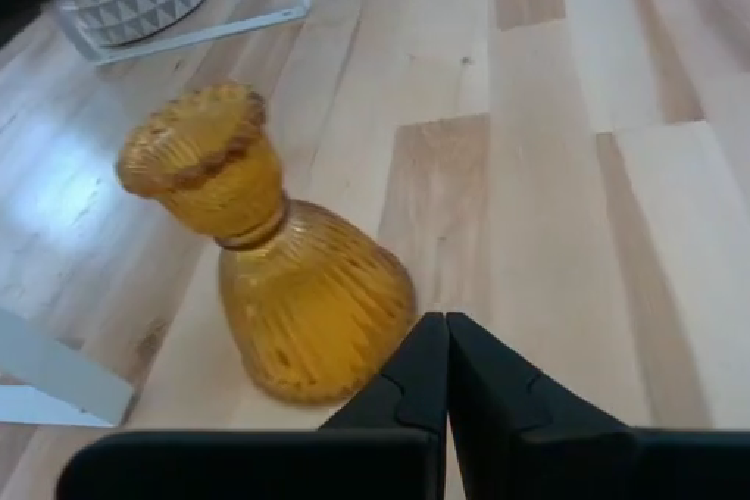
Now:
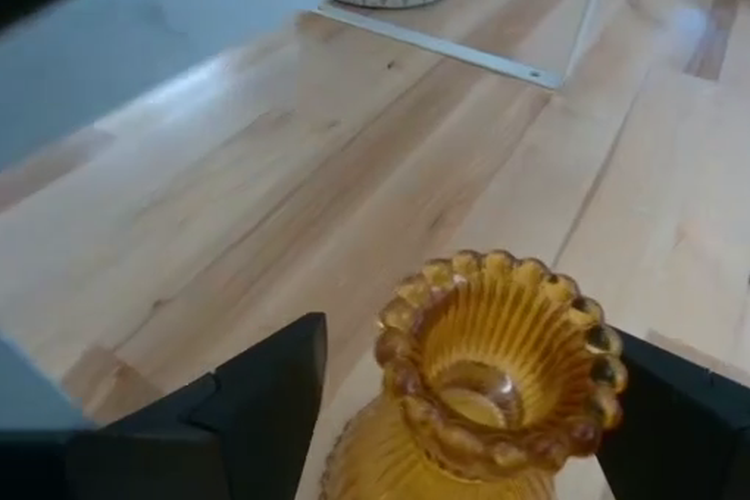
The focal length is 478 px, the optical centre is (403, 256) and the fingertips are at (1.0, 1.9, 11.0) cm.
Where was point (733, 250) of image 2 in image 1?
[448, 50]
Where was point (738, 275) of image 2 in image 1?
[454, 61]
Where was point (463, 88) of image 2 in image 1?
[236, 52]
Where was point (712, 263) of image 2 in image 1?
[435, 65]
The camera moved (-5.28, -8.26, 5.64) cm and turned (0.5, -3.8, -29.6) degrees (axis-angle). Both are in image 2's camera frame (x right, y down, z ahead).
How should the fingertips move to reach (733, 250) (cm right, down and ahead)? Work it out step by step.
In image 1: (448, 50)
Lens distortion: small
Without the rotation = (448, 50) rotated by (-0.5, 3.8, 29.6) degrees = (575, 109)
Disparity in x = 575 - 733 = -158 px
Pixels from centre = 575 - 403 = 172 px
Depth = (focal length × move right - pixels from centre × move ahead) / disparity = (478 × (-5.28) - 172 × 5.64) / (-158) = (-2523.84 - 970.08) / (-158) = -3493.92 / (-158) = 22.1 cm
Right of the camera = (x - centre x) × depth / focal length = (733 - 403) × 22.1 / 478 = 15.3 cm
Down from the camera = (y - centre y) × depth / focal length = (250 - 256) × 22.1 / 478 = -0.3 cm
Offset = (right, down, depth) - fingertips = (15.3, -0.3, 22.1) - (1.0, 1.9, 11.0) = (14.3, -2.2, 11.1) cm
Between the fingers? no
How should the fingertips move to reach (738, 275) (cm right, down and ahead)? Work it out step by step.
In image 1: (454, 61)
Lens distortion: small
Without the rotation = (454, 61) rotated by (-0.5, 3.8, 29.6) degrees = (575, 122)
Disparity in x = 575 - 738 = -163 px
Pixels from centre = 575 - 403 = 172 px
Depth = (focal length × move right - pixels from centre × move ahead) / disparity = (478 × (-5.28) - 172 × 5.64) / (-163) = (-2523.84 - 970.08) / (-163) = -3493.92 / (-163) = 21.4 cm
Right of the camera ≈ 15.2 cm
Down from the camera ≈ 0.9 cm
Offset = (right, down, depth) - fingertips = (15.2, 0.9, 21.4) - (1.0, 1.9, 11.0) = (14.2, -1.0, 10.4) cm
Between the fingers? no
